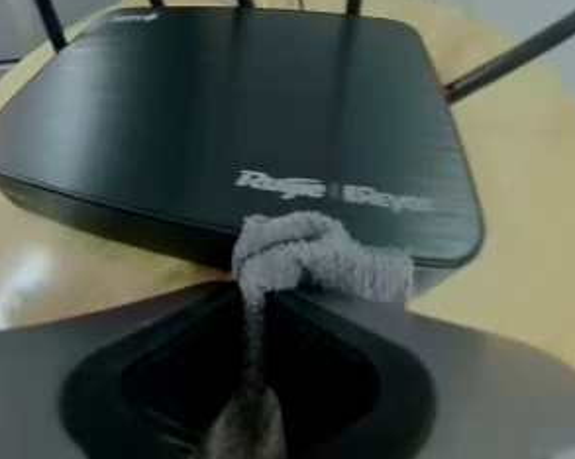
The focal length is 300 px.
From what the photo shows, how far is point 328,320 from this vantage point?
0.092 metres

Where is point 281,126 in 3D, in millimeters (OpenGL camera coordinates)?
(-2, 43, -119)

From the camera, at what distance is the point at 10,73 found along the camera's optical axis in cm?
19.9

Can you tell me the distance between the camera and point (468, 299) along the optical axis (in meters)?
0.135

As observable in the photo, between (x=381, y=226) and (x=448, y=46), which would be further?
(x=448, y=46)

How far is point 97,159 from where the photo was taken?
0.106 m

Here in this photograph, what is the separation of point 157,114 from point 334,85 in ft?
0.286

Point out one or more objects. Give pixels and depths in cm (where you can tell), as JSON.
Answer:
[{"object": "small grey cloth", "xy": [313, 252]}, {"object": "black router", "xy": [228, 126], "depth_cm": 11.8}]

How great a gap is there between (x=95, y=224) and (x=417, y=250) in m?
0.132

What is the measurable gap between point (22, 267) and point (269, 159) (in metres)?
0.145

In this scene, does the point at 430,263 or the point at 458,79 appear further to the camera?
the point at 458,79

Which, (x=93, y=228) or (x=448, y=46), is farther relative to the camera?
(x=448, y=46)

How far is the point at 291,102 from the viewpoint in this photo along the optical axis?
0.413 feet

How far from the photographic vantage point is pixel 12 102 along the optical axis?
119mm

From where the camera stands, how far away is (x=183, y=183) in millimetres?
105

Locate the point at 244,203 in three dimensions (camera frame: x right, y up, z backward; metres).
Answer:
(-0.015, 0.009, -0.102)

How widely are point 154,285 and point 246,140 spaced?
8.0cm

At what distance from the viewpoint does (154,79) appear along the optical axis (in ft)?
0.428
